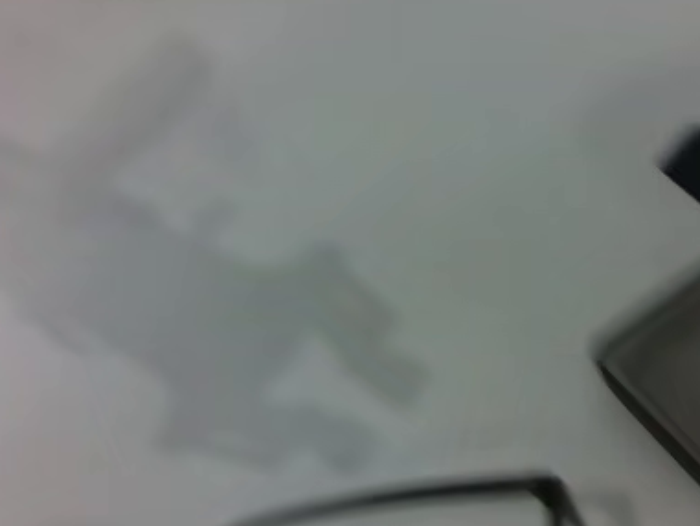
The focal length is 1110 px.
800 millimetres: is the spot at 403,252 farther than that from the camera? Return a boolean.
False
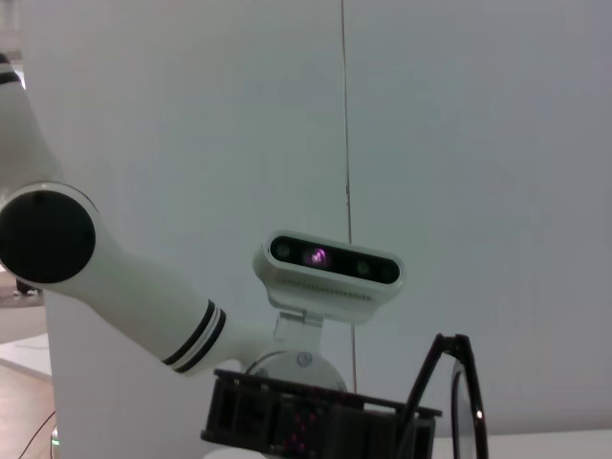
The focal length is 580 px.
2000 millimetres: is the spot at 598,436 farther than that from the camera? Return a boolean.
False
